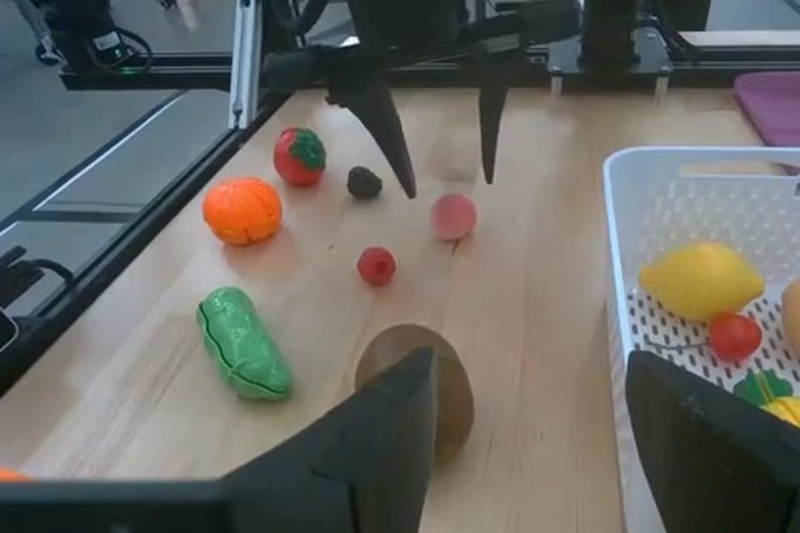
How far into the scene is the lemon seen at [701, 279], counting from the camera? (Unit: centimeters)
28.6
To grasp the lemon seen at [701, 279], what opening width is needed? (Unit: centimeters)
4.9
